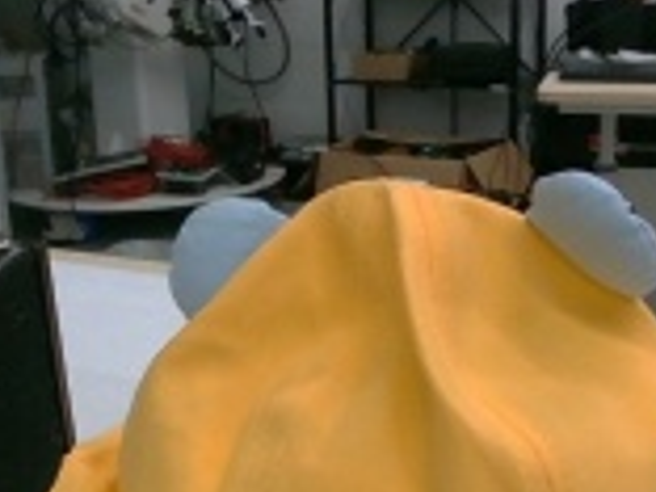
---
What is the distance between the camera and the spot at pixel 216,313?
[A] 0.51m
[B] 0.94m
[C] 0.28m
[C]
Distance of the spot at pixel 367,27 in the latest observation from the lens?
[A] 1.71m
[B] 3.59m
[B]
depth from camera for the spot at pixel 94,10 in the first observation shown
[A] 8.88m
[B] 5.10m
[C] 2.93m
[C]
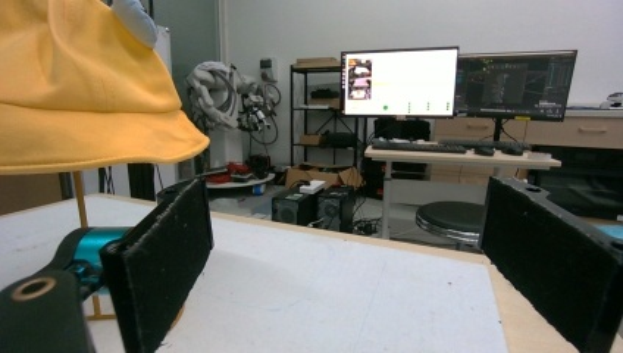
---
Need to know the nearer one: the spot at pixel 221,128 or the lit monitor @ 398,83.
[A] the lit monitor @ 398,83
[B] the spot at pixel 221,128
[A]
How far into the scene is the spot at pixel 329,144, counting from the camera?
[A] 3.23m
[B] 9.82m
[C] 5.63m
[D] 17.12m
[A]
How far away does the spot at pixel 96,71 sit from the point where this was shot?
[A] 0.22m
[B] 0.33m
[A]
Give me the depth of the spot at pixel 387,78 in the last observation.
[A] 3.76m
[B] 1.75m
[B]
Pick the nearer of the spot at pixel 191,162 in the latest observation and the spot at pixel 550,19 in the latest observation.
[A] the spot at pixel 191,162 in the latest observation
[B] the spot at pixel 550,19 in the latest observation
[B]
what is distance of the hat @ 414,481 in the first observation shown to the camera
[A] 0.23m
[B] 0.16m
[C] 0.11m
[A]
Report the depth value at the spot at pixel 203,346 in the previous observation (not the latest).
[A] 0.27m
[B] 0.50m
[A]
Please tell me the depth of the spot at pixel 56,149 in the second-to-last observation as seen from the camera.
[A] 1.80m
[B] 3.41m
[B]
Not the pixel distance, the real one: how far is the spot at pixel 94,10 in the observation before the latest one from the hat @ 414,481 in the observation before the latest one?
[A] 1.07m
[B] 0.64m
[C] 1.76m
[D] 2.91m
[D]
